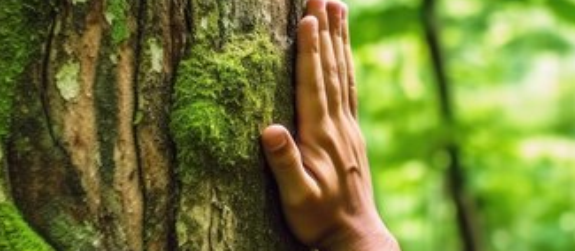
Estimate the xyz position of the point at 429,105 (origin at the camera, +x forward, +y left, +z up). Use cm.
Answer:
(558, -84, 12)

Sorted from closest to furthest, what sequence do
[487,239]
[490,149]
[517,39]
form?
[490,149], [487,239], [517,39]

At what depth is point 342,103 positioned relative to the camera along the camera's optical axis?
193 cm

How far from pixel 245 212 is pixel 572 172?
6.80 m

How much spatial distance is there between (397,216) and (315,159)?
723 centimetres

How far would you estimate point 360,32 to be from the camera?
4.87 meters

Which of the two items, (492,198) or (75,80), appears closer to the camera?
(75,80)

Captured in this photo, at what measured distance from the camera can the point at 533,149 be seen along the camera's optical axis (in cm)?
599

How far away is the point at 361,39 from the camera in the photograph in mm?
4868

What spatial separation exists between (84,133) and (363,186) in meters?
0.64

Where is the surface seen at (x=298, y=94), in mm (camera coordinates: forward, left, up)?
(1832, -21, 60)

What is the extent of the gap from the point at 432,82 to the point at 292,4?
12.4 feet

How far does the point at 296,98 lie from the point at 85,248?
0.54 m

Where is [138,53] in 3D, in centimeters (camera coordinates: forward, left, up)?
(157, 24, 12)

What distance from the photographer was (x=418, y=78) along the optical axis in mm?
7488

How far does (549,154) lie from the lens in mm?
6018

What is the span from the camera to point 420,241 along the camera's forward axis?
8334 mm

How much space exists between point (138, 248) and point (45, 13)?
15.6 inches

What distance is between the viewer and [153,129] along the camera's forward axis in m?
1.58

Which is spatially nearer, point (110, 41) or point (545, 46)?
point (110, 41)

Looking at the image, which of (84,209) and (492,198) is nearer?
(84,209)

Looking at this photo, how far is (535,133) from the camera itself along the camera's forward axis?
8105 millimetres

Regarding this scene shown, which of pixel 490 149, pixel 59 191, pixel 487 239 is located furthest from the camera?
pixel 487 239
